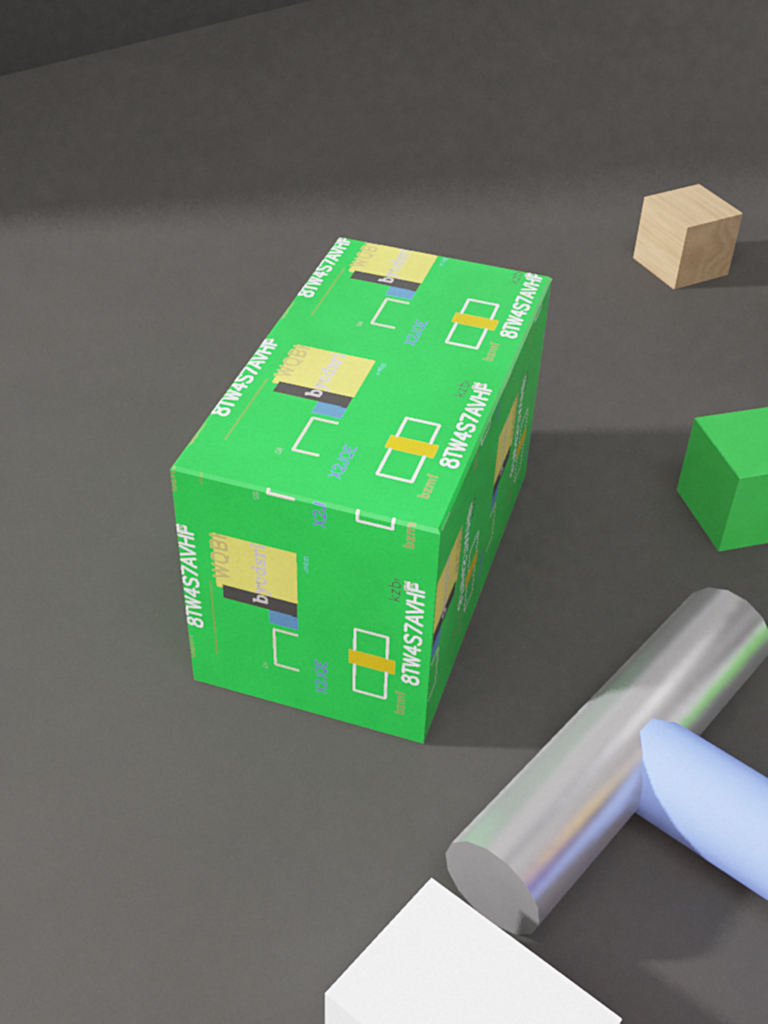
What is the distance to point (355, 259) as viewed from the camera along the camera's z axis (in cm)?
36.5

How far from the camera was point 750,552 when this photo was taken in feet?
1.27

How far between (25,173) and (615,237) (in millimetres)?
273

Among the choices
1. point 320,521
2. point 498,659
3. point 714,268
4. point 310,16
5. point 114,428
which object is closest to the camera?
point 320,521

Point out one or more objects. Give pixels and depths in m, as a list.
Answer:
- block (687, 236): 0.491 m
- box (361, 485): 0.286 m

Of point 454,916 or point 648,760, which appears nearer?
point 454,916

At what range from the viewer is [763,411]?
392 mm

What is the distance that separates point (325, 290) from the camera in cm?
35.1

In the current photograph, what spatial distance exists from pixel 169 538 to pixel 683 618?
160 millimetres

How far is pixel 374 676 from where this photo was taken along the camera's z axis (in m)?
0.32

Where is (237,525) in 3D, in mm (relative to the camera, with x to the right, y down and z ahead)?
(-35, 3, 295)

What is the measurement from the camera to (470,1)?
0.76 meters

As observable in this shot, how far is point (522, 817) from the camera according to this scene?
27.9cm

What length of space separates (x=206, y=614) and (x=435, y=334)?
0.10 m

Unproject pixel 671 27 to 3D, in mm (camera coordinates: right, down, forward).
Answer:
(173, -292, 734)

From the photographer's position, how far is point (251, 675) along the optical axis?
331 mm

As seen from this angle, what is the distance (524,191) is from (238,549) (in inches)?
12.90
